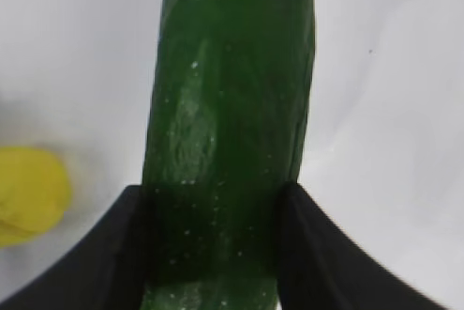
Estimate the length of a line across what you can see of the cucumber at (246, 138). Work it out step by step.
Physical size ≈ 4.2 cm
Edge pixels: (148, 128), (303, 145)
Apparent size = √((303 - 148)² + (145 - 128)²) = 156 px
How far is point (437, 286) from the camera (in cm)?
23.9
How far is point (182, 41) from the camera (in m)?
0.11
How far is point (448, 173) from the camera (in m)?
0.23
